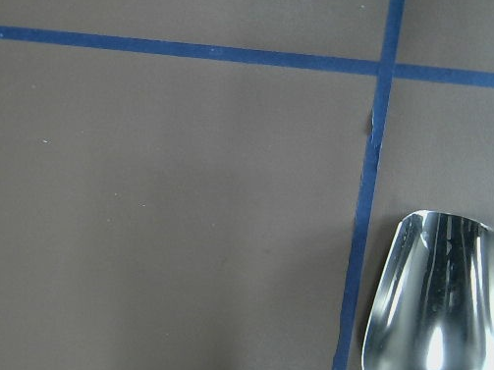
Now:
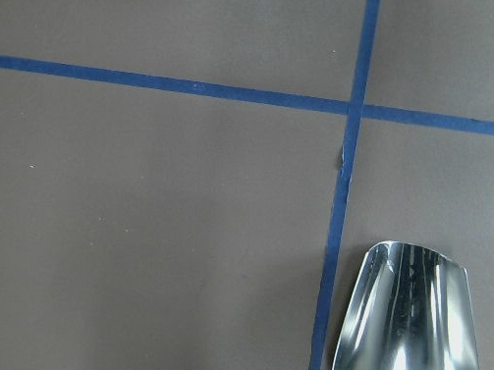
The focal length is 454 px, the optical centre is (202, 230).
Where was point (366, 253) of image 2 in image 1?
[399, 224]
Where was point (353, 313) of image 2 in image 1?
[384, 288]
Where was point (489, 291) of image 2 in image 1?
out of view
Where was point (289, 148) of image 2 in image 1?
[314, 114]
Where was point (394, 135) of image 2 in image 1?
[429, 96]
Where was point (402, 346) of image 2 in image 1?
[438, 323]
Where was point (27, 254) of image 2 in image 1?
[43, 232]
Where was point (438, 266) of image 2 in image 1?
[479, 237]
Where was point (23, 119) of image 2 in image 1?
[34, 92]
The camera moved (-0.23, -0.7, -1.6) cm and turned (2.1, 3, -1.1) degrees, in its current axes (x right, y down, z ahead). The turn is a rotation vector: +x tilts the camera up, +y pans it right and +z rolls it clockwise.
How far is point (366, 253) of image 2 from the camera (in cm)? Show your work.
Same point in image 1: (399, 224)
Lens distortion: small
Corrected for the turn = (399, 224) rotated by (-2.1, -3, 1.1) degrees = (371, 244)
Disparity in y = 244 - 253 = -9 px, too small to triangulate
Depth by eye ≈ 33.3 cm
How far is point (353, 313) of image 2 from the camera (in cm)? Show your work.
Same point in image 1: (384, 288)
Lens distortion: small
Corrected for the turn = (384, 288) rotated by (-2.1, -3, 1.1) degrees = (357, 307)
Disparity in y = 307 - 313 = -6 px, too small to triangulate
Depth by eye ≈ 33.0 cm
